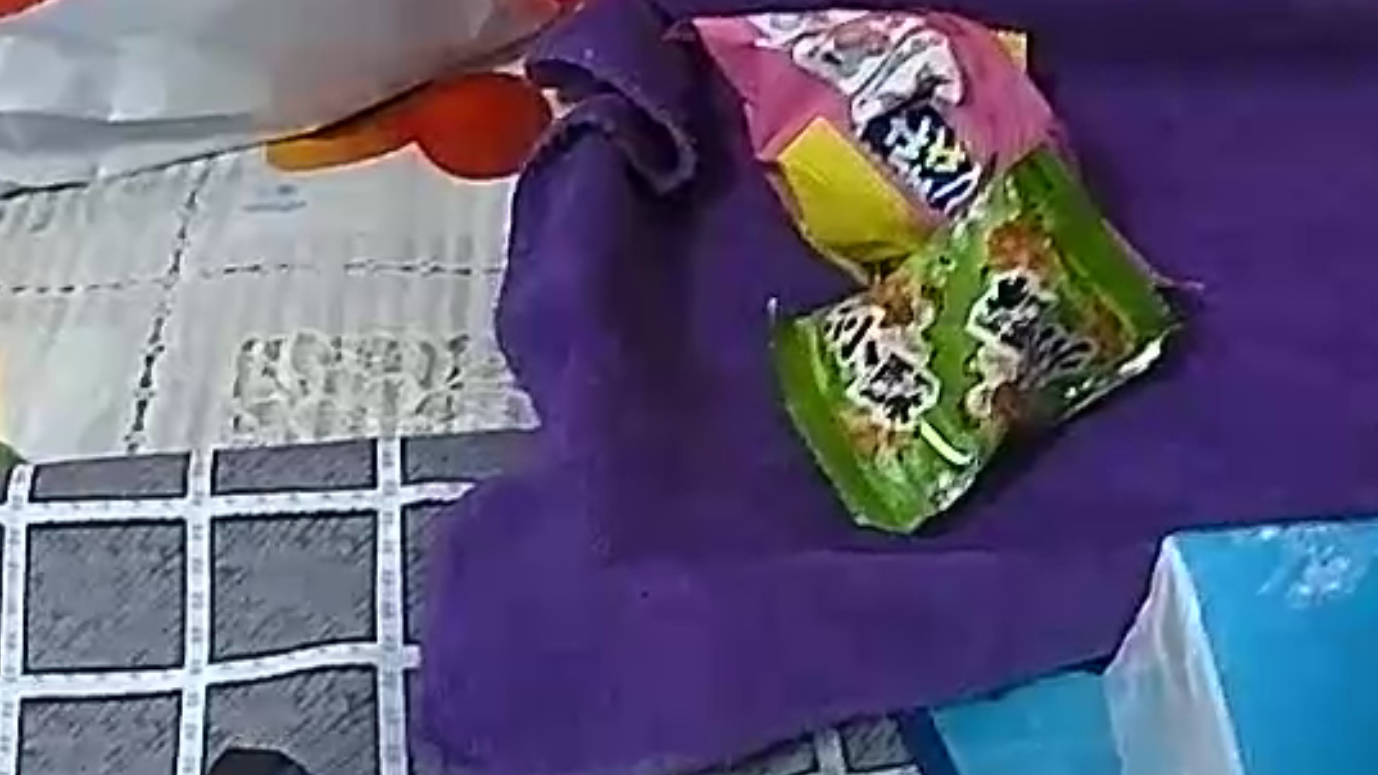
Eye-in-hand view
### longest dimension the green snack packet
Reply in plain English.
It comes to about 0.080 m.

### Give the depth of the green snack packet relative to the camera. Reply in plain English.
Roughly 0.317 m.

### How wide should I open the fingers to get around the green snack packet? Reply in plain English.
Around 0.044 m across.

